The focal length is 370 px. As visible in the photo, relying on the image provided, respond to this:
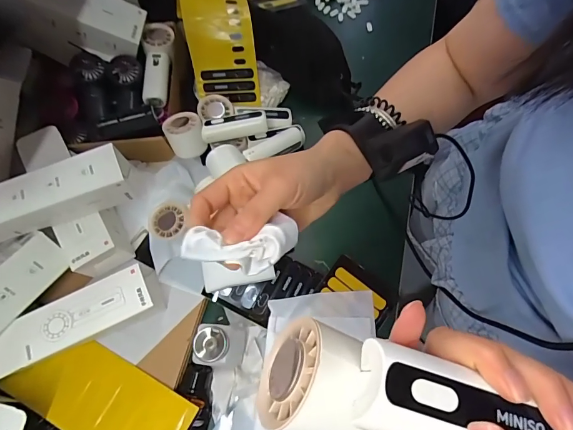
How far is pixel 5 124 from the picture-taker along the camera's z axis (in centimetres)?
57.1

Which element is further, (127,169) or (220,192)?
(127,169)

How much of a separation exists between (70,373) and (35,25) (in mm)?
517

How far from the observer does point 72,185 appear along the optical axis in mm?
486

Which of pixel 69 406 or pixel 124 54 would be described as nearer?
pixel 69 406

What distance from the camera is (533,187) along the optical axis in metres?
0.269

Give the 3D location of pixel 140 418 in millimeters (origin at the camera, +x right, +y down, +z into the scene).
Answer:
(-192, 269, 504)

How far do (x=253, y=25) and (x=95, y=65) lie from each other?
10.81 inches

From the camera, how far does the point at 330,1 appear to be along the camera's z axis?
2.521ft

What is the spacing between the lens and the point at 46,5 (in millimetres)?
557

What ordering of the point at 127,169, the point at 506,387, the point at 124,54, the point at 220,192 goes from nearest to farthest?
the point at 506,387
the point at 220,192
the point at 127,169
the point at 124,54

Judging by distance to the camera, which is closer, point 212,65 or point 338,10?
point 212,65

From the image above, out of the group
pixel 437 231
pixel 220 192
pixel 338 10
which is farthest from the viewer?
pixel 338 10

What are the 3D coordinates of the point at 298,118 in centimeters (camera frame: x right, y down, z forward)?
(2.3, -17.5, 67.3)

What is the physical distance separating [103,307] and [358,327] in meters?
0.356

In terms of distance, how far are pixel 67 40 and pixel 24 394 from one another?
20.70 inches

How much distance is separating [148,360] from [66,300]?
13.5cm

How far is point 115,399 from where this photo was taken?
512 mm

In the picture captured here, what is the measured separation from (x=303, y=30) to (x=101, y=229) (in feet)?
1.581

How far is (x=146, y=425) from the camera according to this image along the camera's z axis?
0.500m

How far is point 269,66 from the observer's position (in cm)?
66.0

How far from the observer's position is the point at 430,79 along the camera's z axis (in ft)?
1.193

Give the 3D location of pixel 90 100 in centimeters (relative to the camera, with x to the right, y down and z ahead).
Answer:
(-32.7, -19.1, 64.4)
